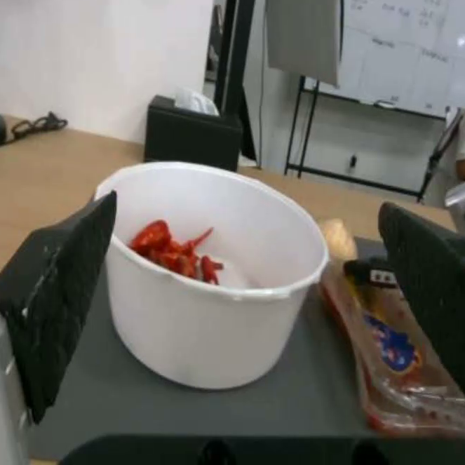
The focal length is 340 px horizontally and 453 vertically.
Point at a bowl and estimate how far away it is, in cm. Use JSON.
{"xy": [205, 336], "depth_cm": 25.6}
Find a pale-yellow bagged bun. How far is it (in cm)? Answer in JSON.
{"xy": [343, 250], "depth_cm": 47.1}
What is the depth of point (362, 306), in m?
0.385
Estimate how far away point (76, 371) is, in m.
0.278
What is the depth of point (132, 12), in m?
0.736
